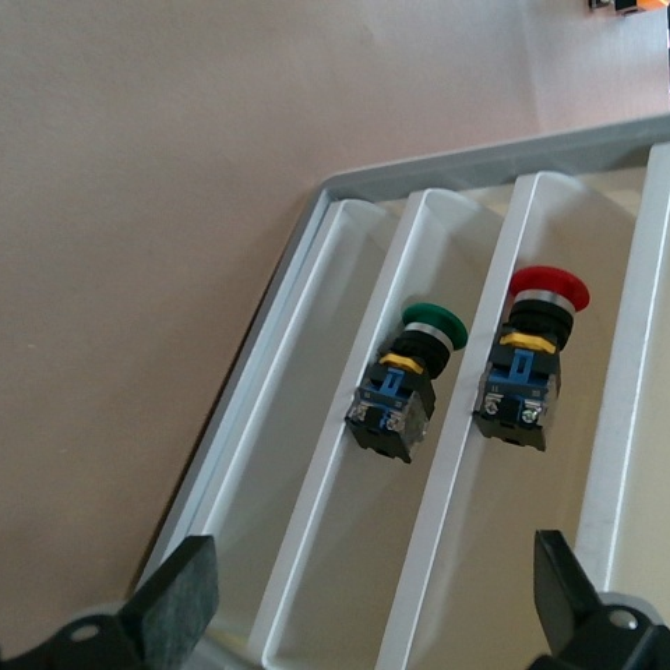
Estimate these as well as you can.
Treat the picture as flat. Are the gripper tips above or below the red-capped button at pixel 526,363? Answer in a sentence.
In the picture, the gripper tips are below the red-capped button at pixel 526,363.

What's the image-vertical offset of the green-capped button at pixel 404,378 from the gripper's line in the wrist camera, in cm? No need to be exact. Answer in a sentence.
Seen from the wrist camera, the green-capped button at pixel 404,378 sits off the gripper axis vertically, at 4 cm up.

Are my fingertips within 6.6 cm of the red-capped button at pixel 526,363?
Nope

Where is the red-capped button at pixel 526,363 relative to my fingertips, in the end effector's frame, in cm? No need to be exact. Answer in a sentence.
In the end effector's own frame, reaching the red-capped button at pixel 526,363 takes a move of 6 cm right, 5 cm up and 6 cm forward.

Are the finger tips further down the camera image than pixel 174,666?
Nope.

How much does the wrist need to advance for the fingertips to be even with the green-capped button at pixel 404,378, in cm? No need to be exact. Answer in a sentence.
Along the tool axis, the green-capped button at pixel 404,378 sits beyond the tool tip by 10 cm.

